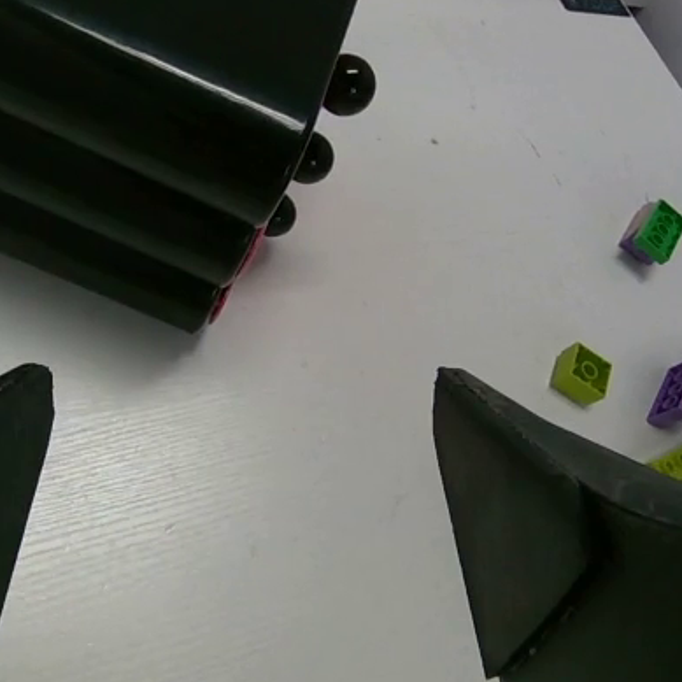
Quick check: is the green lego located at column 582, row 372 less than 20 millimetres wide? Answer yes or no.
No
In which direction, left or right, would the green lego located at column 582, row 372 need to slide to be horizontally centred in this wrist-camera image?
left
